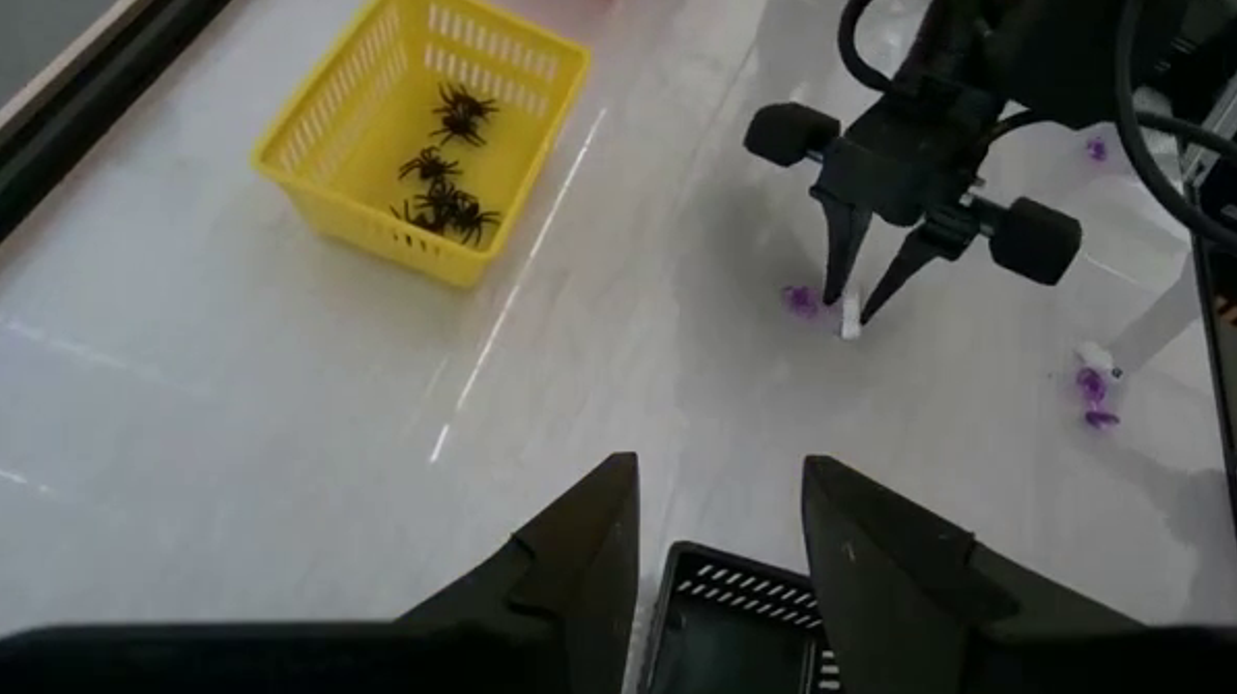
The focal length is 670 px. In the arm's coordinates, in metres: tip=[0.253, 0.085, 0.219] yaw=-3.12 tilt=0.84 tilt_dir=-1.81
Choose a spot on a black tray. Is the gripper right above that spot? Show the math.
Black tray: at (732, 651)
Where the gripper would land: (549, 618)
Offset right in the image ≈ 0.088 m
Offset up in the image ≈ -0.013 m
Image right, in the arm's axes = (cos(yaw), sin(yaw)) = (cos(-3.12), sin(-3.12)) = (-1.000, -0.022)
Image up, in the arm's axes = (-sin(yaw), cos(yaw)) = (0.022, -1.000)
Move = offset right · image right + offset up · image up = 0.088 · (-1.000, -0.022) + (-0.013) · (0.022, -1.000) = (-0.088, 0.011) m
New position = tip + move = (0.253, 0.085) + (-0.088, 0.011) = (0.165, 0.096) m
Distance to move = √((-0.088)² + 0.011²) = 0.089 m
Lined up (within 0.02 m)? 0.089 ≥ 0.02, so no
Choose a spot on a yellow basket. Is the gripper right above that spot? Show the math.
Yellow basket: at (417, 131)
Where the gripper would land: (549, 618)
Offset right in the image ≈ -0.096 m
Offset up in the image ≈ 0.254 m
Image right, in the arm's axes = (cos(yaw), sin(yaw)) = (cos(-3.12), sin(-3.12)) = (-1.000, -0.022)
Image up, in the arm's axes = (-sin(yaw), cos(yaw)) = (0.022, -1.000)
Move = offset right · image right + offset up · image up = -0.096 · (-1.000, -0.022) + 0.254 · (0.022, -1.000) = (0.102, -0.252) m
New position = tip + move = (0.253, 0.085) + (0.102, -0.252) = (0.355, -0.167) m
Distance to move = √(0.102² + (-0.252)²) = 0.272 m
Lined up (within 0.02 m)? 0.272 ≥ 0.02, so no
